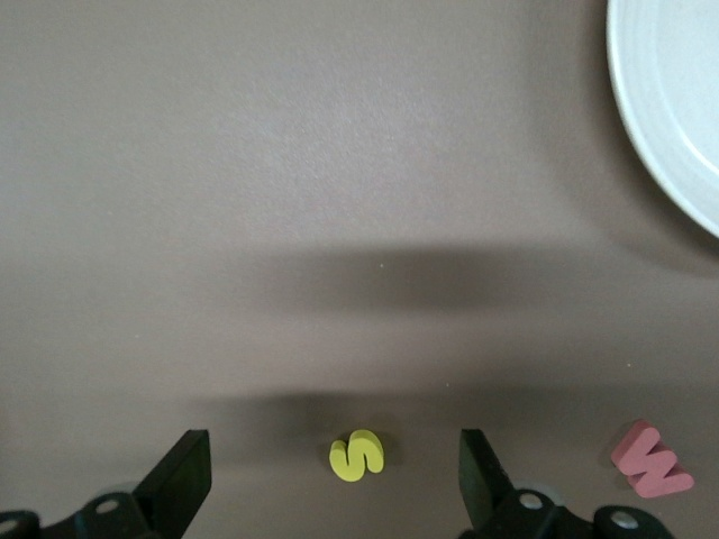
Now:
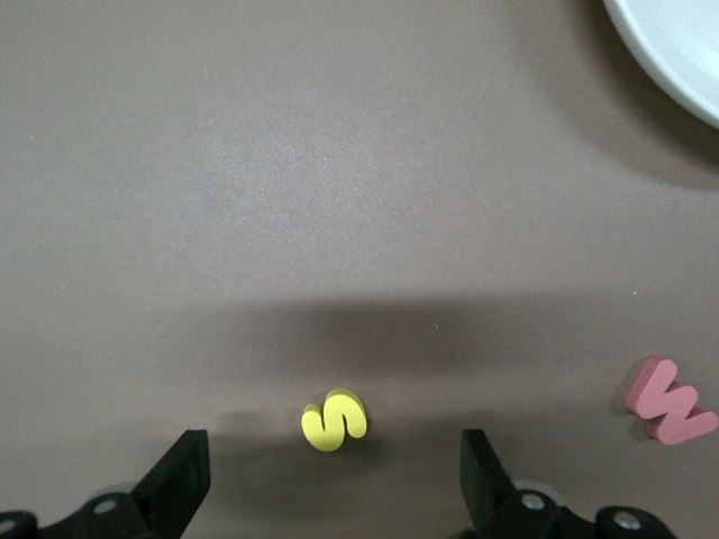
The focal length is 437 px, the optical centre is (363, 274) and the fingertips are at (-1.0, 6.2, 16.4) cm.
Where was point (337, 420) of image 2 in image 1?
[359, 457]
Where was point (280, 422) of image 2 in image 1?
[311, 454]
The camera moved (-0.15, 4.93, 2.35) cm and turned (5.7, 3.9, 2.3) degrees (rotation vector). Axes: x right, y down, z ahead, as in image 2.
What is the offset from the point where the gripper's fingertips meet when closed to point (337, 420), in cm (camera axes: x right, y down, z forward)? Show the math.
In image 1: (359, 457)
Lens distortion: small
Corrected for the turn = (359, 457) rotated by (-5.7, -3.9, -2.3) degrees = (337, 512)
Parallax in y = 512 - 420 = 92 px
Pixels from centre = 512 - 274 = 238 px
Depth = (focal length * move down - pixels from centre * move ahead) / parallax = (437 * 4.93 - 238 * 2.35) / 92 = (2154.41 - 559.3) / 92 = 1595.11 / 92 = 17.3 cm
Right of the camera = (x - centre x) * depth / focal length = (337 - 363) * 17.3 / 437 = -1.0 cm
Down from the camera = (y - centre y) * depth / focal length = (420 - 274) * 17.3 / 437 = 5.8 cm
Offset = (right, down, depth) - fingertips = (-1.0, 5.8, 17.3) - (-1.0, 6.2, 16.4) = (0.0, -0.4, 0.9) cm
Is that point where the fingertips would close? maybe
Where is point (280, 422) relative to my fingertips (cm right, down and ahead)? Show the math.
In image 1: (311, 454)
Lens distortion: small
Corrected for the turn = (311, 454) rotated by (-5.7, -3.9, -2.3) degrees = (286, 512)
Parallax in y = 512 - 422 = 90 px
Pixels from centre = 512 - 274 = 238 px
Depth = (focal length * move down - pixels from centre * move ahead) / parallax = (437 * 4.93 - 238 * 2.35) / 90 = (2154.41 - 559.3) / 90 = 1595.11 / 90 = 17.7 cm
Right of the camera = (x - centre x) * depth / focal length = (280 - 363) * 17.7 / 437 = -3.4 cm
Down from the camera = (y - centre y) * depth / focal length = (422 - 274) * 17.7 / 437 = 6.0 cm
Offset = (right, down, depth) - fingertips = (-3.4, 6.0, 17.7) - (-1.0, 6.2, 16.4) = (-2.4, -0.2, 1.3) cm
Is that point where the fingertips would close? maybe
